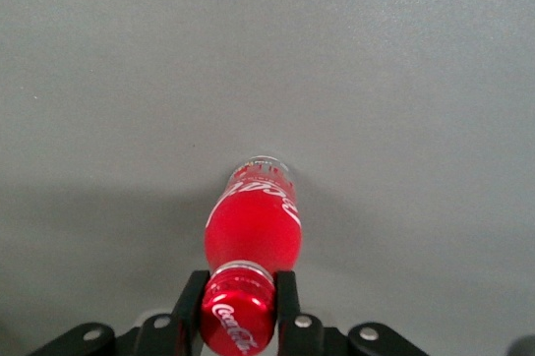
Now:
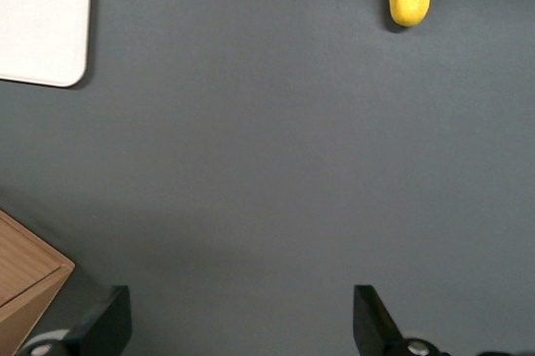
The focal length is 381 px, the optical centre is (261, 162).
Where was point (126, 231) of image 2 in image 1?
[52, 236]
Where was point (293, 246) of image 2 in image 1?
[355, 256]
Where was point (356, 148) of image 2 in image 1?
[475, 70]
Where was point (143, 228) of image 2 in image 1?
[81, 230]
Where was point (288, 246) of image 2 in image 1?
[346, 256]
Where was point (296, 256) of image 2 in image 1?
[360, 273]
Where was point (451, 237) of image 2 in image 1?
out of view
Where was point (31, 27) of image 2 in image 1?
out of view
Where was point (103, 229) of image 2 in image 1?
[11, 234]
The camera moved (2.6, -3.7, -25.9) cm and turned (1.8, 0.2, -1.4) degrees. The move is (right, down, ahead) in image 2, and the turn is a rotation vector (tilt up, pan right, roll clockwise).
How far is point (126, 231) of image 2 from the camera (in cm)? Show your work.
Same point in image 1: (52, 236)
Lens distortion: small
Without the rotation = (52, 236) rotated by (-1.8, -0.2, 1.4) degrees = (47, 243)
Parallax in x = 47 − 126 = -79 px
Pixels from centre = 47 − 261 = -214 px
Depth = (focal length × move right − pixels from centre × move ahead) ÷ parallax = (381 × 2.6 − (-214) × (-25.9)) ÷ (-79) = (990.6 − 5542.6) ÷ (-79) = -4552 ÷ (-79) = 57.6 cm
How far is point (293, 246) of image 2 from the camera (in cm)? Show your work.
Same point in image 1: (355, 256)
Lens distortion: small
Without the rotation = (355, 256) rotated by (-1.8, -0.2, 1.4) degrees = (352, 271)
Parallax in x = 352 − 293 = 59 px
Pixels from centre = 352 − 261 = 91 px
Depth = (focal length × move right − pixels from centre × move ahead) ÷ parallax = (381 × 2.6 − 91 × (-25.9)) ÷ 59 = (990.6 − (-2356.9)) ÷ 59 = 3347.5 ÷ 59 = 56.7 cm
